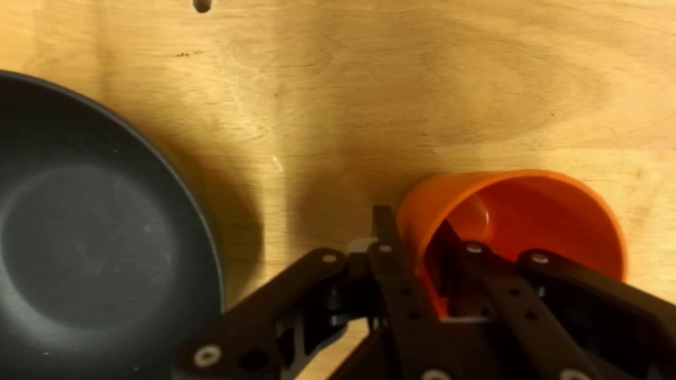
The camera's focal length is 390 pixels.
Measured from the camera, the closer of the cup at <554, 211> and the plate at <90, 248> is the cup.
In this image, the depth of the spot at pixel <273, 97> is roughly 206 mm.
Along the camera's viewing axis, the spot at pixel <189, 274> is 214 mm out.
